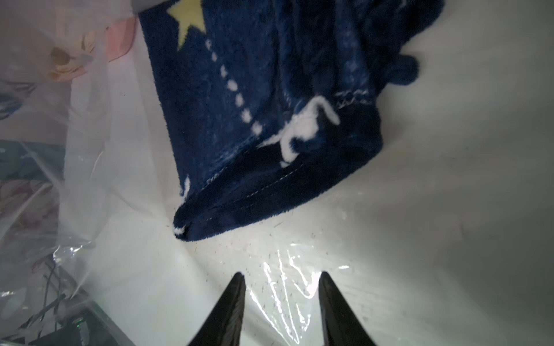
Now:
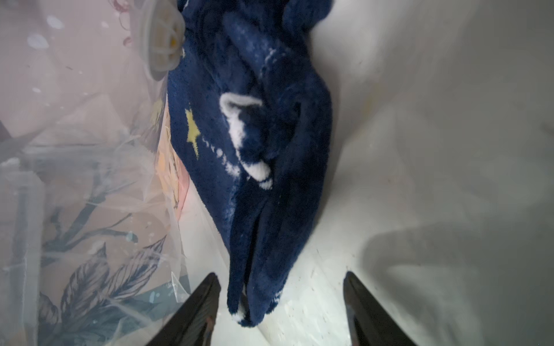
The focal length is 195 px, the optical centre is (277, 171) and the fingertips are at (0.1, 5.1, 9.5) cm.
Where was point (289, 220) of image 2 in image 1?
[282, 195]
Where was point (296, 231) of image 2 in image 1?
[282, 205]
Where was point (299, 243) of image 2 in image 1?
[278, 212]
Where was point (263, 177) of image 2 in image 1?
[289, 160]
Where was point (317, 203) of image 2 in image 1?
[311, 199]
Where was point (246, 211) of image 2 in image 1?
[252, 169]
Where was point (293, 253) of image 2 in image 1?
[268, 215]
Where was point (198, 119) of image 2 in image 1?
[212, 16]
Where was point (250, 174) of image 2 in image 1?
[283, 154]
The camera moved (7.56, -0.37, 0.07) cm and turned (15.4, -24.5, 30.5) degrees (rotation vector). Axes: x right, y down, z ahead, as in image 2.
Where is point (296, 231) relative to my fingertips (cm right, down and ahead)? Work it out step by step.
Same point in image 1: (282, 205)
Lens distortion: small
With the camera's turn undone = (282, 205) rotated by (-15.4, 24.5, -30.5) degrees = (411, 236)
Disparity in x = 411 - 296 = 115 px
Pixels from centre = 411 - 277 = 134 px
Depth = (focal length * move right - pixels from centre * move ahead) / disparity = (195 * 7.56 - 134 * 0.07) / 115 = (1474.2 - 9.38) / 115 = 1464.82 / 115 = 12.7 cm
Right of the camera: about 1.2 cm
Down from the camera: about 3.7 cm
Offset = (right, down, depth) - fingertips = (1.2, 3.7, 12.7) - (0.1, 5.1, 9.5) = (1.1, -1.4, 3.2) cm
Between the fingers? no
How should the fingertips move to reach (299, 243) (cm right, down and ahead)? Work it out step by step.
Same point in image 1: (278, 212)
Lens distortion: small
With the camera's turn undone = (278, 212) rotated by (-15.4, 24.5, -30.5) degrees = (412, 246)
Disparity in x = 412 - 299 = 113 px
Pixels from centre = 412 - 277 = 135 px
Depth = (focal length * move right - pixels from centre * move ahead) / disparity = (195 * 7.56 - 135 * 0.07) / 113 = (1474.2 - 9.45) / 113 = 1464.75 / 113 = 13.0 cm
Right of the camera: about 1.4 cm
Down from the camera: about 4.5 cm
Offset = (right, down, depth) - fingertips = (1.4, 4.5, 13.0) - (0.1, 5.1, 9.5) = (1.3, -0.6, 3.5) cm
Between the fingers? no
